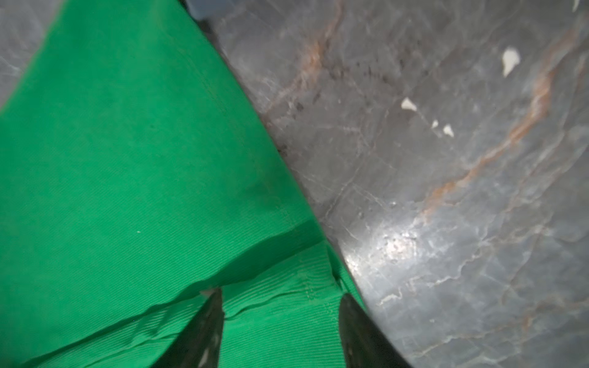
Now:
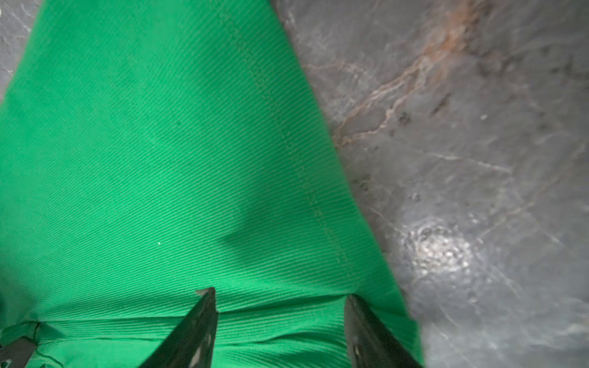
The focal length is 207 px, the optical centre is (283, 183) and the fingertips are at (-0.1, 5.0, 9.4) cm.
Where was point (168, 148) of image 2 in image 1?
[143, 147]
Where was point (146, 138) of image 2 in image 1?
[124, 142]
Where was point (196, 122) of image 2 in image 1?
[165, 124]
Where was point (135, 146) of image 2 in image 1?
[114, 150]
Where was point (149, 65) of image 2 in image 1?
[126, 87]
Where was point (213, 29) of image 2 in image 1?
[174, 59]
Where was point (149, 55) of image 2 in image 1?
[125, 80]
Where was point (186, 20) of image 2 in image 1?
[155, 54]
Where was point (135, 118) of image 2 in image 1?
[114, 128]
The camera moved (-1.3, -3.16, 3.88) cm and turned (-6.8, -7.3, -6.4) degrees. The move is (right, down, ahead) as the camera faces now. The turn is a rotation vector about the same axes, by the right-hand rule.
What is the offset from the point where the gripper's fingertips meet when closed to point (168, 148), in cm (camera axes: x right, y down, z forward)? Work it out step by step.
Same point in image 1: (143, 147)
Lens distortion: small
Without the rotation = (143, 147) rotated by (6.8, 7.3, 6.4) degrees = (181, 111)
Shift in y = 111 - 148 = -37 px
Pixels from centre = 111 - 183 = -72 px
Depth = (focal length · move down - pixels from centre · move ahead) / shift = (207 · (-3.16) - (-72) · 3.88) / (-37) = (-654.12 - (-279.36)) / (-37) = -374.76 / (-37) = 10.1 cm
Right of the camera = (x - centre x) · depth / focal length = (168 - 283) · 10.1 / 207 = -5.6 cm
Down from the camera = (y - centre y) · depth / focal length = (148 - 183) · 10.1 / 207 = -1.7 cm
From the fingertips = (right, down, depth) - fingertips = (-5.6, -1.7, 10.1) - (-0.1, 5.0, 9.4) = (-5.5, -6.7, 0.7) cm
Between the fingers? no
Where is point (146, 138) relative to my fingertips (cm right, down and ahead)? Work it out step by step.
Same point in image 1: (124, 142)
Lens distortion: small
Without the rotation = (124, 142) rotated by (6.8, 7.3, 6.4) degrees = (164, 105)
Shift in y = 105 - 138 = -33 px
Pixels from centre = 105 - 183 = -78 px
Depth = (focal length · move down - pixels from centre · move ahead) / shift = (207 · (-3.16) - (-78) · 3.88) / (-33) = (-654.12 - (-302.64)) / (-33) = -351.48 / (-33) = 10.7 cm
Right of the camera = (x - centre x) · depth / focal length = (146 - 283) · 10.7 / 207 = -7.1 cm
Down from the camera = (y - centre y) · depth / focal length = (138 - 183) · 10.7 / 207 = -2.3 cm
From the fingertips = (right, down, depth) - fingertips = (-7.1, -2.3, 10.7) - (-0.1, 5.0, 9.4) = (-7.0, -7.3, 1.3) cm
Between the fingers? no
